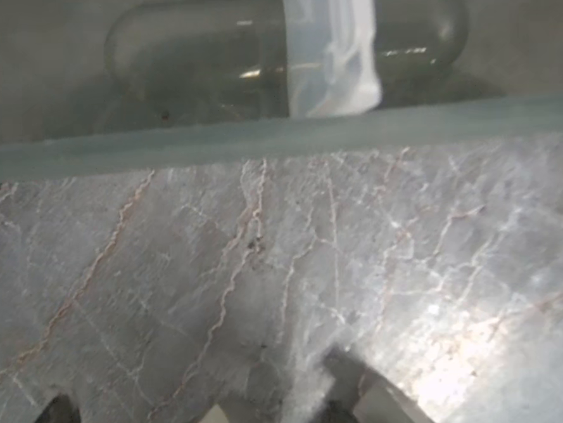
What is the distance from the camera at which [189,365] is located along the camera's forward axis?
11.0 centimetres

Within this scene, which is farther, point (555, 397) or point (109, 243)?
point (555, 397)

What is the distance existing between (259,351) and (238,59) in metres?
0.071

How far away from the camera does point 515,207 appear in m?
0.125

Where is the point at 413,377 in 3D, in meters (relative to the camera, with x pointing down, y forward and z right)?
(0.039, 0.121, 0.031)

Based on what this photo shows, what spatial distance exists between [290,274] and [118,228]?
46mm

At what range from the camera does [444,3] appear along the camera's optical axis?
0.118 meters

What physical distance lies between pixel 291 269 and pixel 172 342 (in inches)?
1.39

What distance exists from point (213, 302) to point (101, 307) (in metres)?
0.029

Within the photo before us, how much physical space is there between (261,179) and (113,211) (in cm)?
4.0

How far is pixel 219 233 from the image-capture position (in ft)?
0.363

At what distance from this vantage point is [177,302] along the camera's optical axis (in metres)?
0.109

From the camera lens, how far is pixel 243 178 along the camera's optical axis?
11.1 cm

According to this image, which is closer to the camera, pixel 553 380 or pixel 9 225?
pixel 9 225

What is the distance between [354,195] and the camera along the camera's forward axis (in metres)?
0.117

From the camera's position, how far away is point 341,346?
0.117 m

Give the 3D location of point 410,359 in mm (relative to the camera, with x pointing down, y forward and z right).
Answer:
(35, 121, 31)

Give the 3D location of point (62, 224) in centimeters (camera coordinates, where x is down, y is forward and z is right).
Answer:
(0.3, 10.3, -5.7)

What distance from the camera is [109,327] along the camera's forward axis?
0.106 metres

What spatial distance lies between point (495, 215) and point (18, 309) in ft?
0.413
